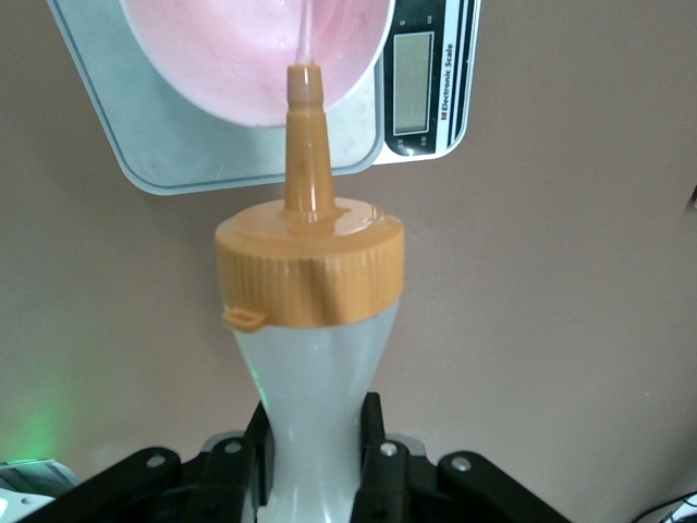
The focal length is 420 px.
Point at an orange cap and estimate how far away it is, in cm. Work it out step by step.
Position in the image: (308, 258)
Endpoints: (294, 66), (318, 326)
Size in pixels = √((318 - 294)² + (326 - 66)²) = 261 px
Actual size ≈ 6.5 cm
Distance from the camera = focal length · actual size / size in pixels = 420 · 6.5 / 261 = 10.5 cm
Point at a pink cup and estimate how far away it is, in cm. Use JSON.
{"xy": [223, 51], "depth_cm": 16.2}
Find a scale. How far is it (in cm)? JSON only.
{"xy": [405, 114], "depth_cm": 24.5}
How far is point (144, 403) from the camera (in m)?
0.417
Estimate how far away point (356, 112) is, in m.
0.226
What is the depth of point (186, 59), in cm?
13.3
